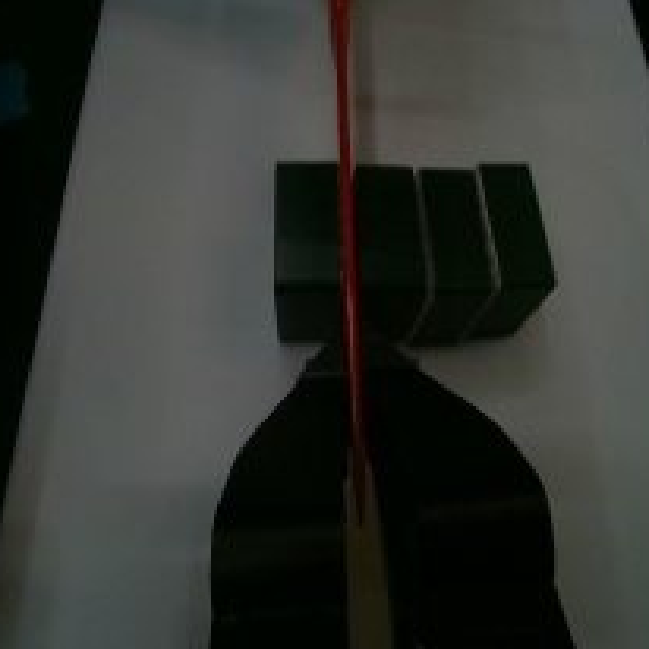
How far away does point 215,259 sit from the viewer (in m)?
0.184

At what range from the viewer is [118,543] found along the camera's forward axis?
15.3 centimetres

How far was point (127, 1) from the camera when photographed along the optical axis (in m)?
0.214

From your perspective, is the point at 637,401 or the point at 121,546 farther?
the point at 637,401

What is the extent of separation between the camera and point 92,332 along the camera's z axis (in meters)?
0.172

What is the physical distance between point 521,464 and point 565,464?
11.0 cm

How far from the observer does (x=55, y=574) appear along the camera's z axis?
15.0 cm

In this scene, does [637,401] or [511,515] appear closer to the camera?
[511,515]

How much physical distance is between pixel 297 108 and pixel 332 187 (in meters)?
0.066

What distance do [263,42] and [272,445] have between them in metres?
0.168

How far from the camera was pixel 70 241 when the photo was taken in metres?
0.181

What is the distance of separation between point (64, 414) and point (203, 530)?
0.055 m

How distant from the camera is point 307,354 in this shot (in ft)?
0.575

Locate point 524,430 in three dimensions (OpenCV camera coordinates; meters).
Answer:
(0.072, 0.029, 0.174)

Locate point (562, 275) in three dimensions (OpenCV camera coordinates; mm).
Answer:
(97, -15, 194)

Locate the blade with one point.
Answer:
[344,178]

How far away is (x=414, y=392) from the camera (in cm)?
10.6

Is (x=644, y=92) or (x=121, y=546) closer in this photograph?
(x=121, y=546)
